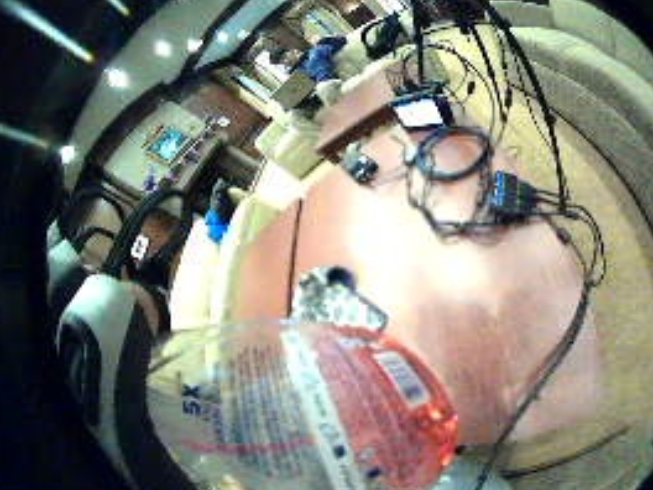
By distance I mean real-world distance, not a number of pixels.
est. distance pixel x=411, y=149 to pixel x=419, y=179: 123 mm
pixel x=486, y=159 distance to camera: 267 mm
pixel x=384, y=191 distance from pixel x=396, y=313: 297 mm
